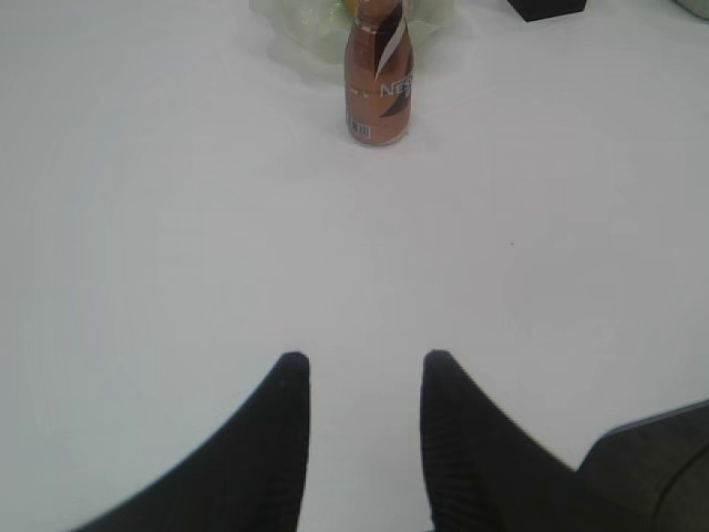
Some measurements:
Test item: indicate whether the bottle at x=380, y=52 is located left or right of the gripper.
right
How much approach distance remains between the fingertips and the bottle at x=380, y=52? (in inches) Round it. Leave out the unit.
14
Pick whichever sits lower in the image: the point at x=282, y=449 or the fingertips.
the point at x=282, y=449
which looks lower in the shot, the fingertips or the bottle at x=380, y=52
the fingertips
